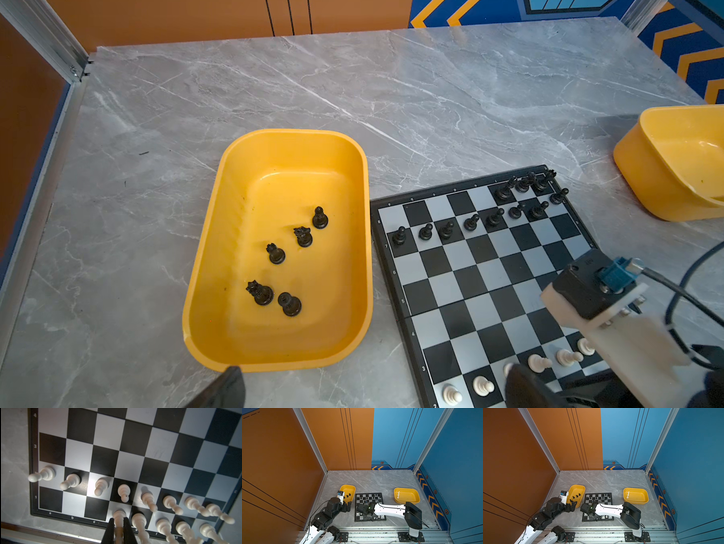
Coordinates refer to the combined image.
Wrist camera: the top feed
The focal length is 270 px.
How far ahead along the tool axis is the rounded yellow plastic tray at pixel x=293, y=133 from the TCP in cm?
Approx. 27.9 centimetres.
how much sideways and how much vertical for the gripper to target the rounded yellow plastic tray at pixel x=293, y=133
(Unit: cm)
Correction is 9.7 centimetres left and 3.5 centimetres up.
